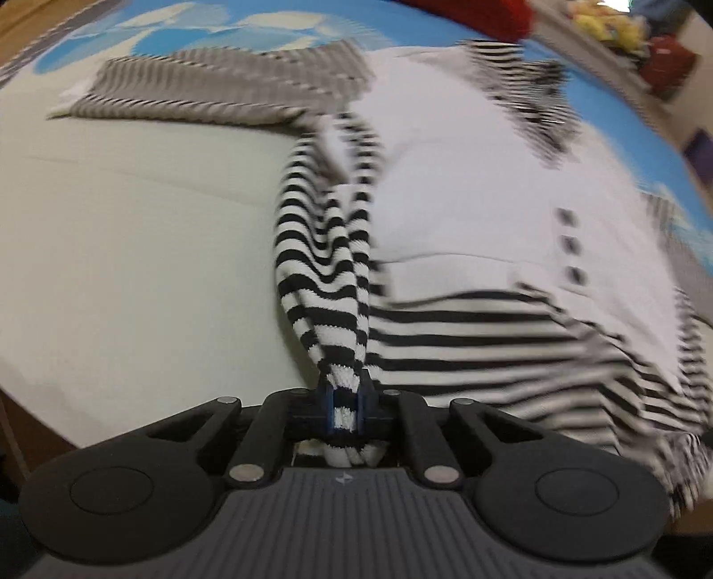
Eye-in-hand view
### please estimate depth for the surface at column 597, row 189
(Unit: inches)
~12.5 inches.

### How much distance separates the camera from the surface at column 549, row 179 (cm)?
~29.0 centimeters.

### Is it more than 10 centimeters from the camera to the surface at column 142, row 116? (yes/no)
Yes.

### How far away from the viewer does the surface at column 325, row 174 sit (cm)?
~21.8 centimeters.

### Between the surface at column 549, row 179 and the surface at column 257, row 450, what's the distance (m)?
~0.357 meters.

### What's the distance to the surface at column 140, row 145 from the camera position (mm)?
~223 millimeters.

